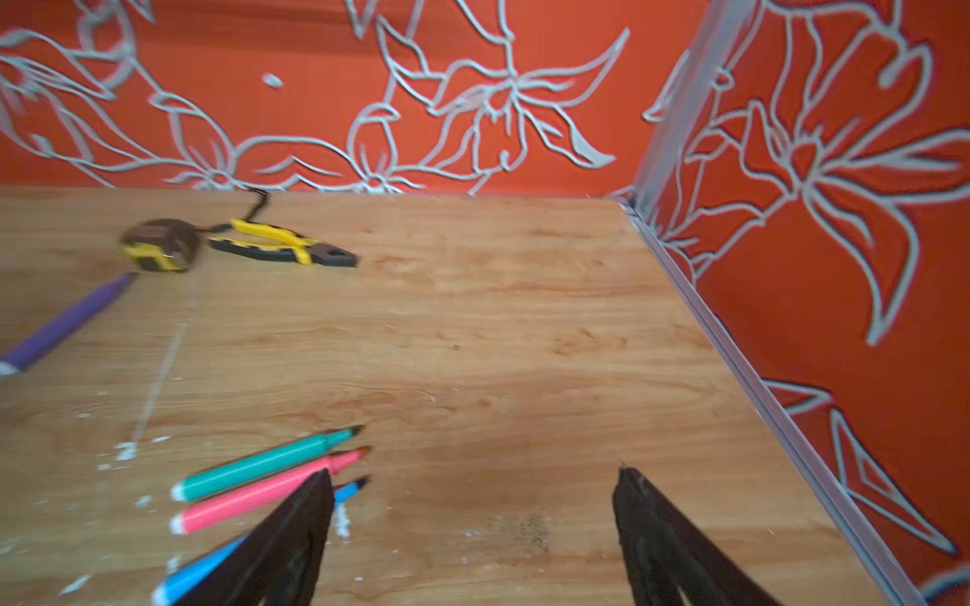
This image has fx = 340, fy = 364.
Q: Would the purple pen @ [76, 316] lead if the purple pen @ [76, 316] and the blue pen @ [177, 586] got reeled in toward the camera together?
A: no
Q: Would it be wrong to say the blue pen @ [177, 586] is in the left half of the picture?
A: no
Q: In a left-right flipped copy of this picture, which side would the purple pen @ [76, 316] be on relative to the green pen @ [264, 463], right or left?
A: right
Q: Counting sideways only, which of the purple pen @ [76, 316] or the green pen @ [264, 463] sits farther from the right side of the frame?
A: the purple pen
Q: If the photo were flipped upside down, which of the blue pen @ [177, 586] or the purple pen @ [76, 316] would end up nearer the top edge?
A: the blue pen
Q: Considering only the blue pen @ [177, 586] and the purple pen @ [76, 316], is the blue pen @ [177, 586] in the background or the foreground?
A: the foreground
